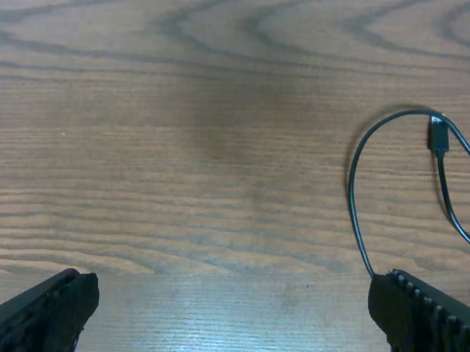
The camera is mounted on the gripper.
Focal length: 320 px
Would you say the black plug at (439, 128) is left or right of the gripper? From what I can see, right.
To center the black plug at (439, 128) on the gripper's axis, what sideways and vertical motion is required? Move the gripper 20.1 centimeters right and 2.2 centimeters down.
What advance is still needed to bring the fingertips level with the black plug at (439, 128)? 23.0 centimeters forward.
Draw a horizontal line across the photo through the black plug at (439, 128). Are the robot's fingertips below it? Yes.
